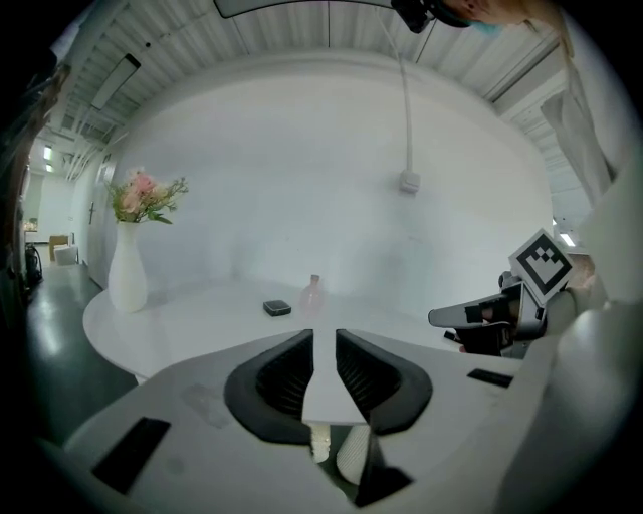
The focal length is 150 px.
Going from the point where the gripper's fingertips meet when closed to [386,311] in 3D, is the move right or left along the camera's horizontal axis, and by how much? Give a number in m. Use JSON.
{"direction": "right", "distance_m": 0.238}

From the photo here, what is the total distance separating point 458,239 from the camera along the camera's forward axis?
24.76 inches

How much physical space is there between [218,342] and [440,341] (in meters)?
0.558

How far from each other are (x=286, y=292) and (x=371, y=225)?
18.06 inches

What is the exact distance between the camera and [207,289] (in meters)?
0.436

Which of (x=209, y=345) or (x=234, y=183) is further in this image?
(x=234, y=183)

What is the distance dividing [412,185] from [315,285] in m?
0.604

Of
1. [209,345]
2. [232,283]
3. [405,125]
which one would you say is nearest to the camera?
[209,345]

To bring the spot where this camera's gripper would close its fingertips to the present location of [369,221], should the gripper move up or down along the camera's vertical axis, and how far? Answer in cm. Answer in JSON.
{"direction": "up", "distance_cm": 21.1}

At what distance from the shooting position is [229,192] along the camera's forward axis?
66.2 centimetres

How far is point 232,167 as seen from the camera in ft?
2.147

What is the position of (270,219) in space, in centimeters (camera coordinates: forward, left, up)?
(66.2, 24.4, 17.2)

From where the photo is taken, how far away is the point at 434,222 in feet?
2.074

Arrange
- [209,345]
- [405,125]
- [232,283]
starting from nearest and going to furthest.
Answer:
[209,345] → [232,283] → [405,125]

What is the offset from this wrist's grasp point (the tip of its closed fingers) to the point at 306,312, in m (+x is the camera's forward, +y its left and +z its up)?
(0.336, 0.060, -0.118)

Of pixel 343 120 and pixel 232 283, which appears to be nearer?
pixel 232 283

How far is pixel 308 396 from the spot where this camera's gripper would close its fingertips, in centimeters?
16.2

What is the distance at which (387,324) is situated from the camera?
1.450 ft

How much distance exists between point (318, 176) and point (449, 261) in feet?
2.506

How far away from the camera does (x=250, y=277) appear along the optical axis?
674 millimetres

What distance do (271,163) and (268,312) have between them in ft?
2.202

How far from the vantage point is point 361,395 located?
6.9 centimetres

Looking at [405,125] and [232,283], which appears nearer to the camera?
[232,283]

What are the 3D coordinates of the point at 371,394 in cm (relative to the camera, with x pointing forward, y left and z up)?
(6.2, -2.5, -7.3)

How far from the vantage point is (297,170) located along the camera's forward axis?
2.117ft

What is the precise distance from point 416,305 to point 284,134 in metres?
1.081

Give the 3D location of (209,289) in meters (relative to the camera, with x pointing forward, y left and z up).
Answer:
(0.443, 0.393, -0.113)
